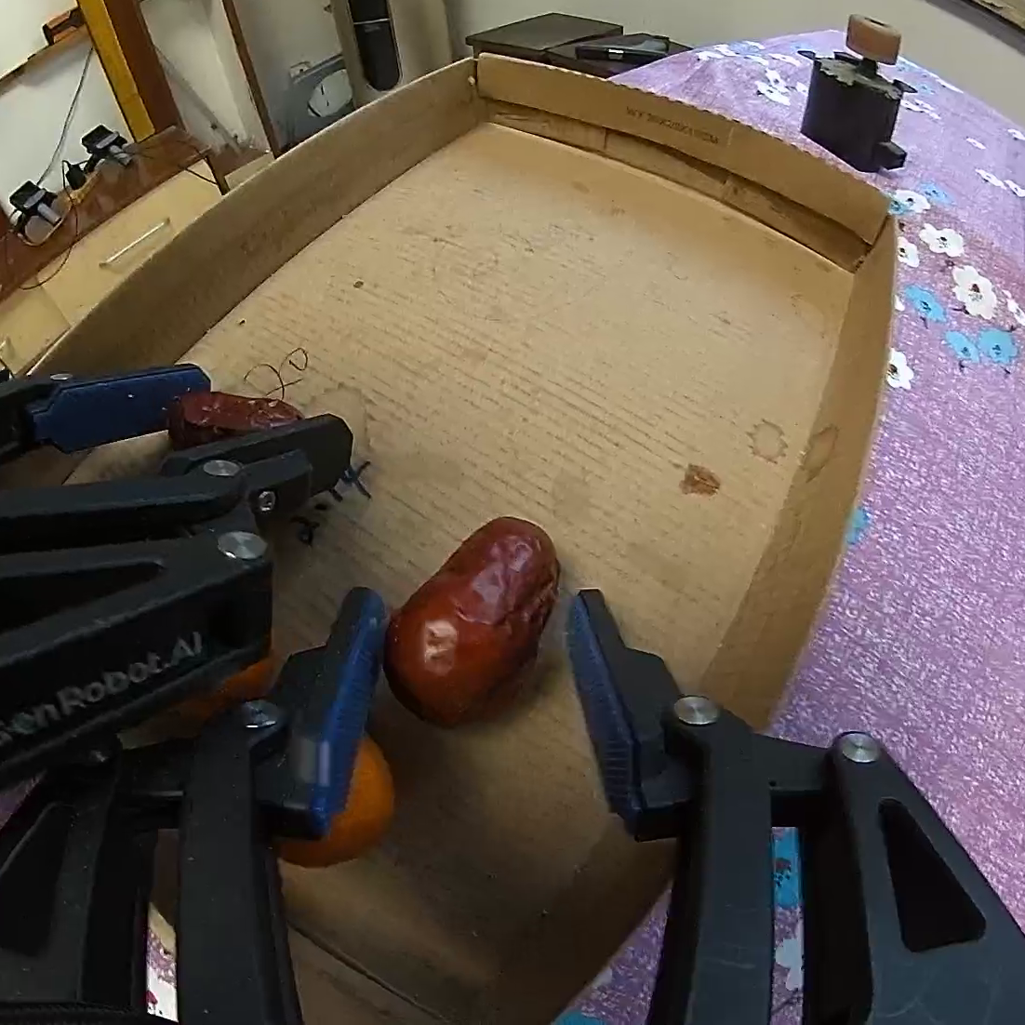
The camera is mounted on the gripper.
Measured across, the wrinkled date @ (463, 640) comes to 27 mm.
From the viewpoint of this photo, the small orange @ (360, 825) is 90 mm away.
The camera sees the box @ (607, 312) at a depth of 179 mm.
The wrinkled date @ (463, 640) sits 104 mm from the camera.
The small orange @ (360, 825) lies at a distance from the wrinkled date @ (463, 640) of about 42 mm.
